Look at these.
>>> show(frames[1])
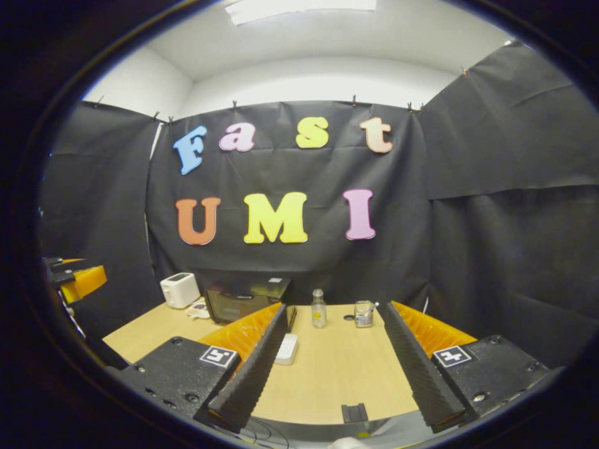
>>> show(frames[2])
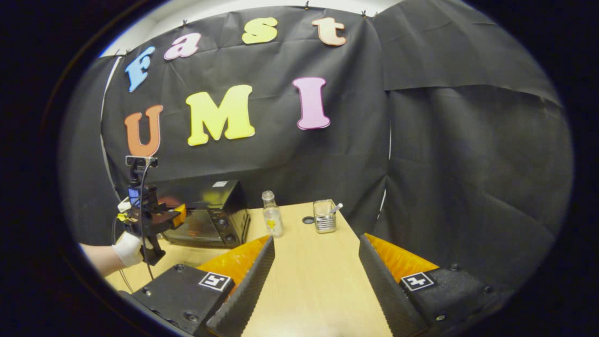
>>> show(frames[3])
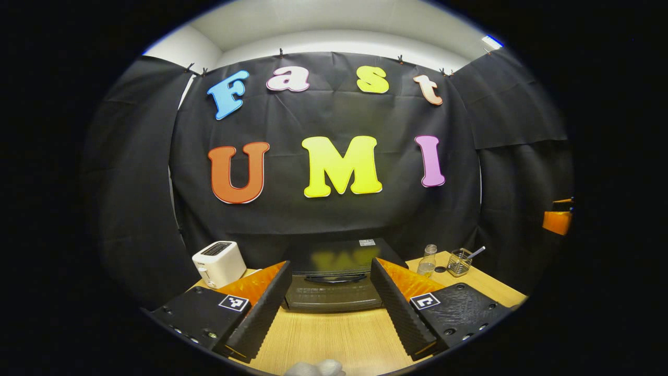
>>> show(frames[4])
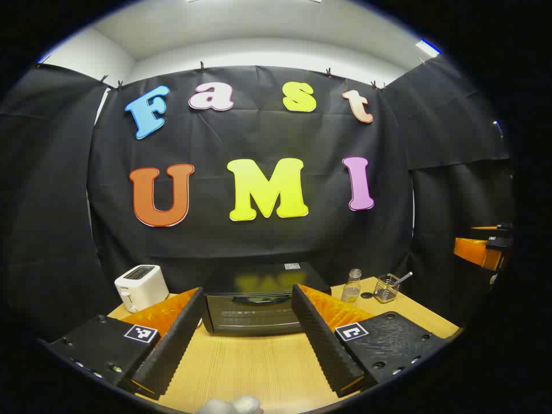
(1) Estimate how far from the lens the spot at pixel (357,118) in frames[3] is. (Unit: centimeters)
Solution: 71.1 cm.
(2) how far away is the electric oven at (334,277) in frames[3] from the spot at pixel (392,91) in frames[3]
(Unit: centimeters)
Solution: 96.7 cm.
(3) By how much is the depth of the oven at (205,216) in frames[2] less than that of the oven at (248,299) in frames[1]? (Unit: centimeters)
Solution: 22.3 cm.
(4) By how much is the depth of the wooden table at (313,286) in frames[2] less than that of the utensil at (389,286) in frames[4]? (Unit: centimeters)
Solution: 16.3 cm.
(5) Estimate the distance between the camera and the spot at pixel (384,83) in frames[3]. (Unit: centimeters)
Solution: 69.8 cm.
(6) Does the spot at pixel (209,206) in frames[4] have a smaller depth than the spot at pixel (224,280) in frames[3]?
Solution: No.
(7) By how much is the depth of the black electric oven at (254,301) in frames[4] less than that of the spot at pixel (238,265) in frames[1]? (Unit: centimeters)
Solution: 68.5 cm.
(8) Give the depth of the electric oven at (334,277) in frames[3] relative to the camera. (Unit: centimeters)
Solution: 30.7 cm.
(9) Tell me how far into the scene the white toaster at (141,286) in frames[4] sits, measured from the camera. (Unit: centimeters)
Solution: 40.3 cm.
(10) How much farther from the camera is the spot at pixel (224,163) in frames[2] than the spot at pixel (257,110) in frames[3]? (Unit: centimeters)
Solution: 14.0 cm.
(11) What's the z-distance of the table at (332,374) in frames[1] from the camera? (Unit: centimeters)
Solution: 39.5 cm.
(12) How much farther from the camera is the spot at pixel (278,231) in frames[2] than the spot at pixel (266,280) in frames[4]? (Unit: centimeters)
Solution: 11.1 cm.
